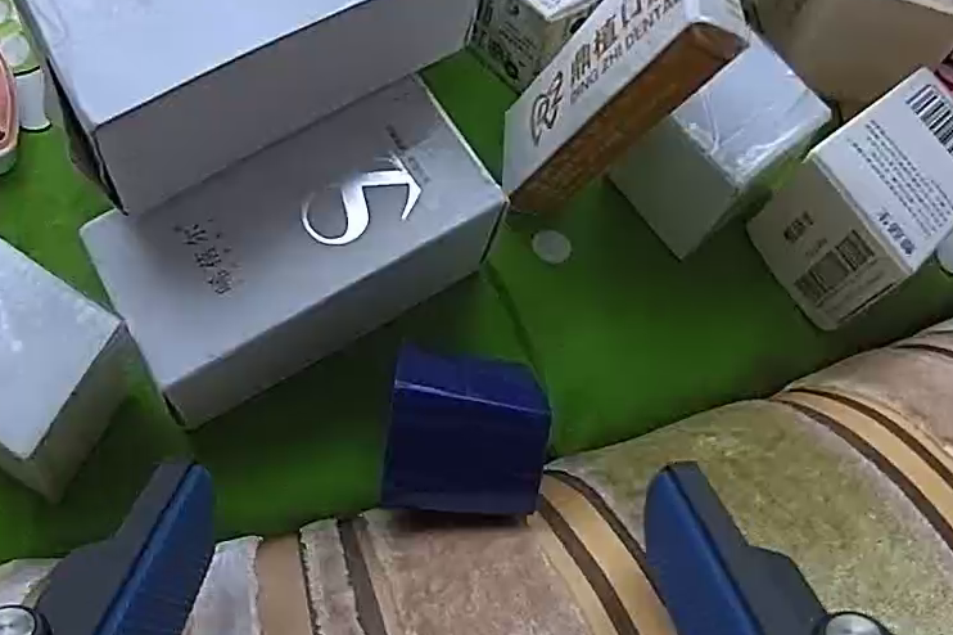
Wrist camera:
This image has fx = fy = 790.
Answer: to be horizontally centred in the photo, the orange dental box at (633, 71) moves left.
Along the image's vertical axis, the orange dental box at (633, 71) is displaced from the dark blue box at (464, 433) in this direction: up.
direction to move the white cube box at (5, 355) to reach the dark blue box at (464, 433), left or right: right
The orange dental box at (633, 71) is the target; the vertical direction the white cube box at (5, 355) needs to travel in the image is up.
